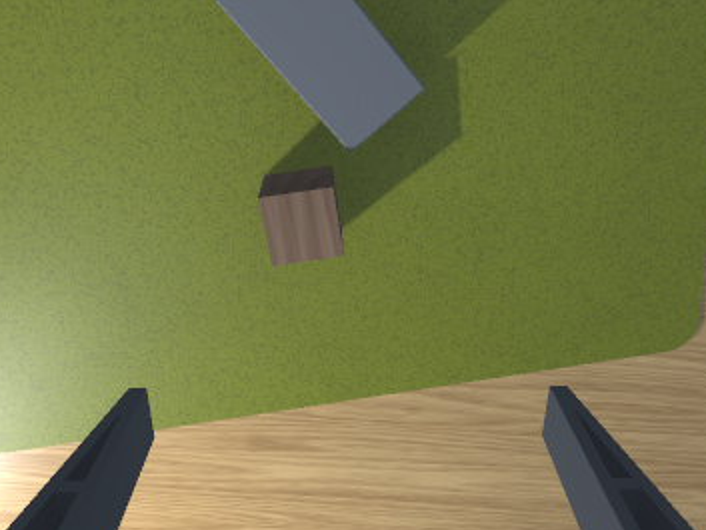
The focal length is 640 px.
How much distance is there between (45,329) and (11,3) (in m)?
0.158

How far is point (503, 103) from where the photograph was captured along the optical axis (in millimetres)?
294

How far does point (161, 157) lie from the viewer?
298 millimetres

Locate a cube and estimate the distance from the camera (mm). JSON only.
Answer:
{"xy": [301, 217], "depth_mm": 279}

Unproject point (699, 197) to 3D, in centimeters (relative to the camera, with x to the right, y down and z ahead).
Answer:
(17.2, -3.4, 31.8)

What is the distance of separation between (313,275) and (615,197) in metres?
0.155

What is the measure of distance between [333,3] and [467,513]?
1.026 ft

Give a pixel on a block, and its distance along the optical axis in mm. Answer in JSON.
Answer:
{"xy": [319, 39], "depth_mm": 258}

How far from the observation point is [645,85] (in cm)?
29.4

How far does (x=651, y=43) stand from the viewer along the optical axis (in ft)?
0.939

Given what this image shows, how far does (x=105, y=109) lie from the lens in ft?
0.942

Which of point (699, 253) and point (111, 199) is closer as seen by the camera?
point (111, 199)

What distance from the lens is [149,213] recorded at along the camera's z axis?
12.16 inches

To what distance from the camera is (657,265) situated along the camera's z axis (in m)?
0.334

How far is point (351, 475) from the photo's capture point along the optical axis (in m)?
0.387

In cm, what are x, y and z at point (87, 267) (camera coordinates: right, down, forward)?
(-13.3, 0.1, 31.9)
